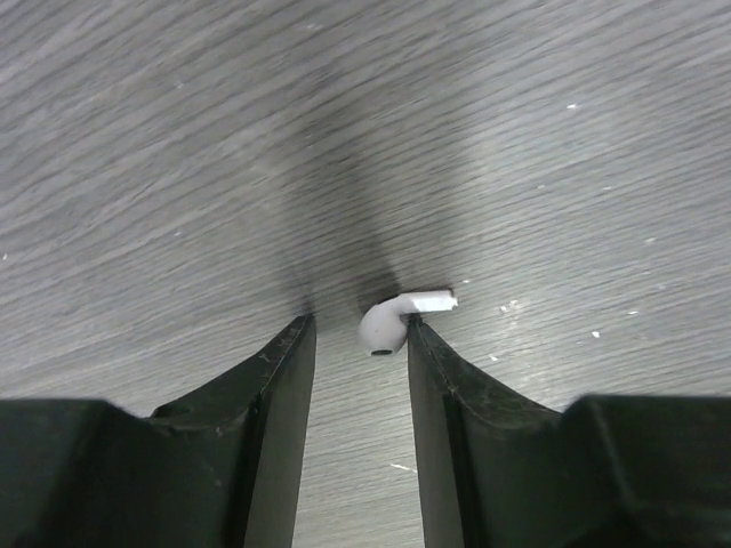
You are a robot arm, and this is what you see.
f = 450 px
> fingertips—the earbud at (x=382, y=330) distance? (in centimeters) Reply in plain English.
Distance from the claw tips to the earbud at (x=382, y=330) is estimated at 0.8cm.
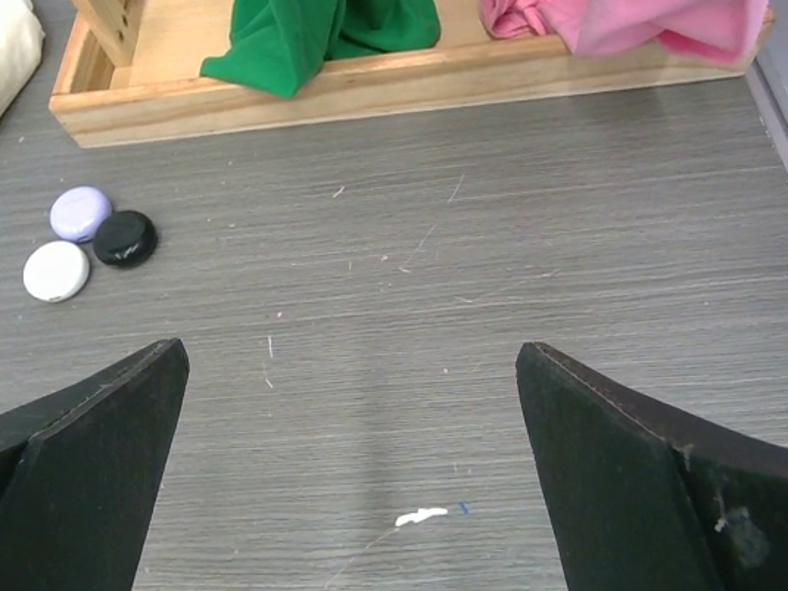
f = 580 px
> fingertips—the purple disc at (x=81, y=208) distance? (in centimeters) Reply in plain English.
Distance from the claw tips to the purple disc at (x=81, y=208) is estimated at 38.9cm.
